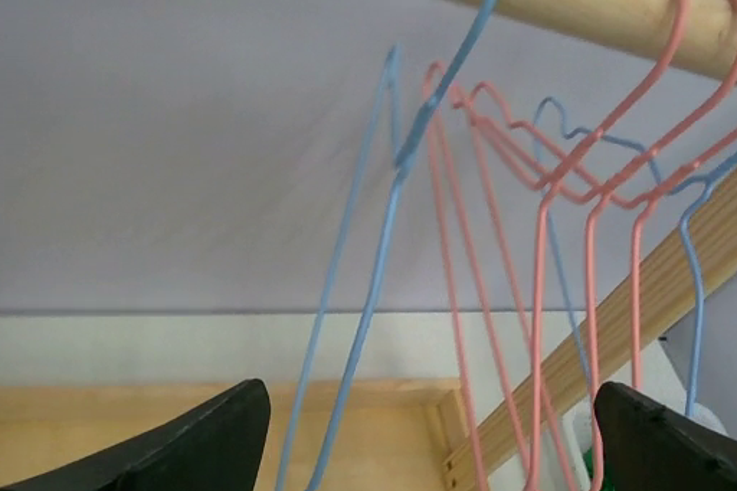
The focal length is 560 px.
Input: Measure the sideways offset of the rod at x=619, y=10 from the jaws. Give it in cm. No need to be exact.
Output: Just about 6 centimeters to the right.
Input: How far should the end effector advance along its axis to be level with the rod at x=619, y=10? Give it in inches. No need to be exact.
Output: Roughly 5 inches.
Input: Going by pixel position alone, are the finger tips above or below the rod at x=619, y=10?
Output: In the picture, the finger tips are below the rod at x=619, y=10.
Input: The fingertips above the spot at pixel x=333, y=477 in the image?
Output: Yes.
